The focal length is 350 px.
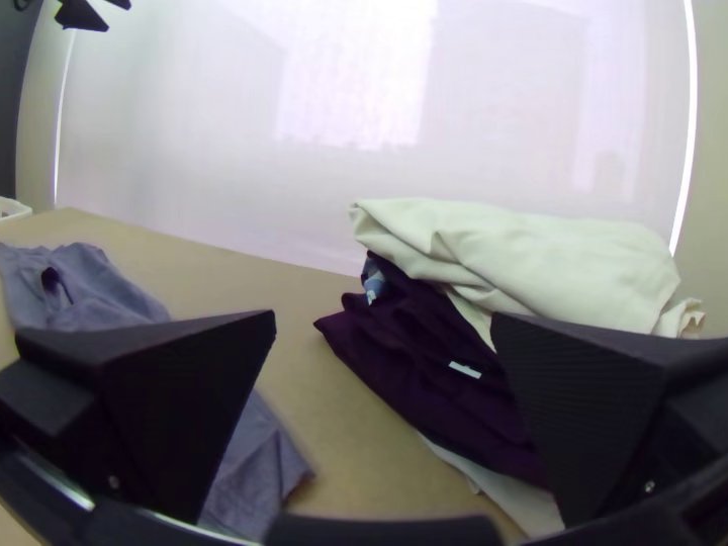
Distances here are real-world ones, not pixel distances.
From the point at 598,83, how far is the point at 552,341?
2.326 ft

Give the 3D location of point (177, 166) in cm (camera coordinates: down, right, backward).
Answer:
(-24.2, -45.5, -72.2)

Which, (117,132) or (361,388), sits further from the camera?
(117,132)

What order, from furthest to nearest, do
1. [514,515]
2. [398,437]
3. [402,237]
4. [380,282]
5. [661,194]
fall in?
[661,194]
[380,282]
[402,237]
[398,437]
[514,515]

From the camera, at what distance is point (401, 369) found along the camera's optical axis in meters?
0.29

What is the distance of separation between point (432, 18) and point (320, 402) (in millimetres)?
666

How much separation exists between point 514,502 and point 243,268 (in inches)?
19.29

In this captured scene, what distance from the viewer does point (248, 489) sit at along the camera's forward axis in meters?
0.18

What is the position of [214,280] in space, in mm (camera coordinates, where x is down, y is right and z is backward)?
(15, -218, -477)

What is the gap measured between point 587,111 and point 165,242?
33.89 inches

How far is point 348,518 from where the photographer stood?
179 millimetres

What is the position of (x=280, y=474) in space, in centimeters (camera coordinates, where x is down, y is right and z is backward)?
(13.8, -5.8, -20.3)

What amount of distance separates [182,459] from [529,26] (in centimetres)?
76.1

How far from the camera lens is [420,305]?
281 mm

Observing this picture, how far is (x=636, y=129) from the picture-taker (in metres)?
0.50

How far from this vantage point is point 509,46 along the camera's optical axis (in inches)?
20.28

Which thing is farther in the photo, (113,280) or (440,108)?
(440,108)

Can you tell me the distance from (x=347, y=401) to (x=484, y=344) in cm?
13.2

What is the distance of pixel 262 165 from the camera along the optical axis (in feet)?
2.23

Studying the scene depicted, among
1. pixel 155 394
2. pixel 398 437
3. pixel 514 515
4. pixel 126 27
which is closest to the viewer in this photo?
pixel 155 394

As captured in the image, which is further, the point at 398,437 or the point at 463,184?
the point at 463,184

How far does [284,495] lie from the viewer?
18.7cm

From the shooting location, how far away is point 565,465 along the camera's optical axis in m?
0.06
